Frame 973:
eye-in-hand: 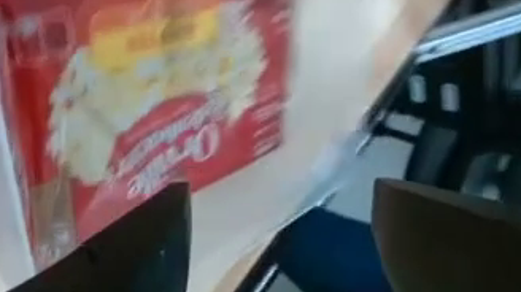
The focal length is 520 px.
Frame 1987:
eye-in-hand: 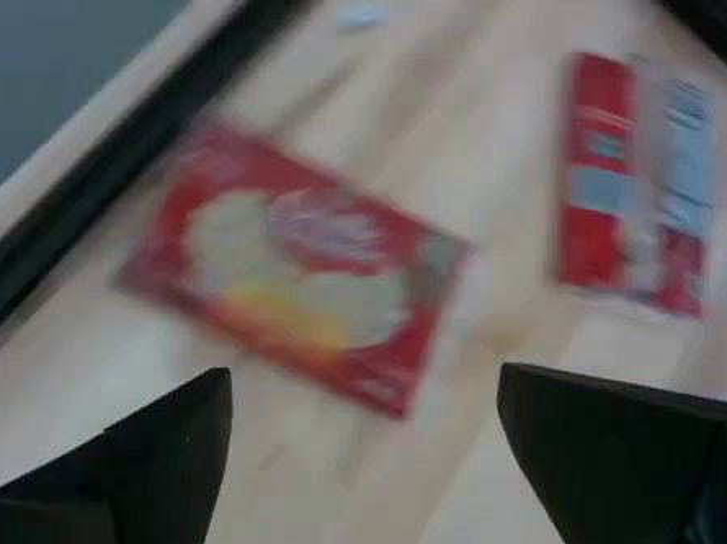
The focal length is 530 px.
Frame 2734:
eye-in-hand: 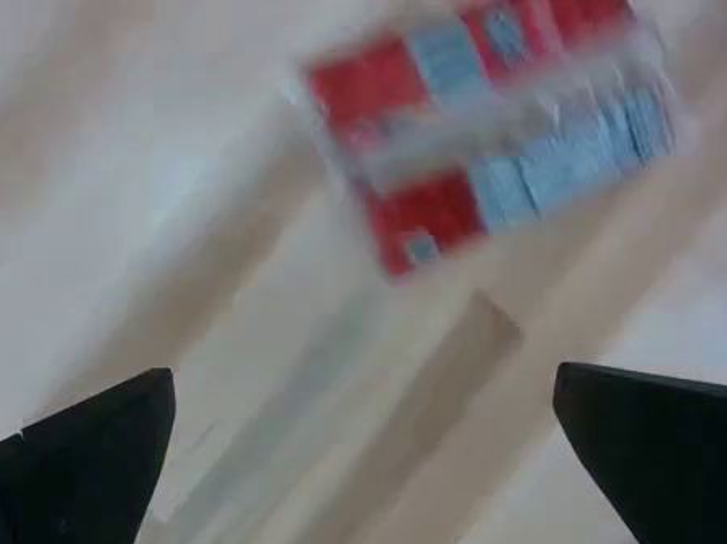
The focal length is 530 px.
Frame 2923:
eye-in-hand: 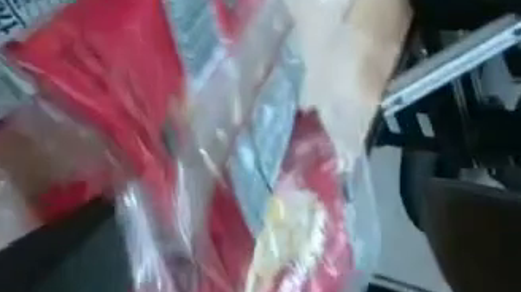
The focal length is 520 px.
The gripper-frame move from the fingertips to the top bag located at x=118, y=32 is 4.2 centimeters left, 2.9 centimeters up and 4.4 centimeters forward.
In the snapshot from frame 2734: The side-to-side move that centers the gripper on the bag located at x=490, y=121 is 7.8 centimeters right.
